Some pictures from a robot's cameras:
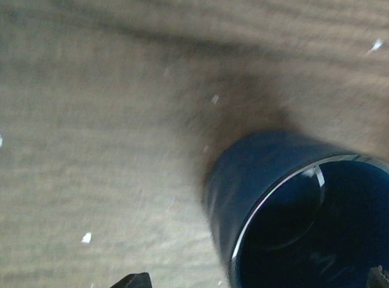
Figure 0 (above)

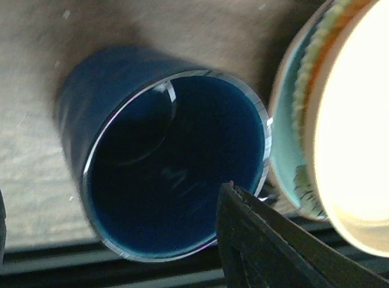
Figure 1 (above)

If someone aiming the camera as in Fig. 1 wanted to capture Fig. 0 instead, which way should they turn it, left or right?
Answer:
Left
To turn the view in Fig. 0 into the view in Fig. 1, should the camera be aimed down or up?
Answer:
Down
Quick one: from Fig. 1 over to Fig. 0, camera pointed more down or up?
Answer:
Up
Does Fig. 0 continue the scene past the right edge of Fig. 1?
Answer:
No
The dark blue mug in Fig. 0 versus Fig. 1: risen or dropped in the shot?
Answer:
Dropped
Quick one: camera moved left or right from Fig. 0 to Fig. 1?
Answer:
Right
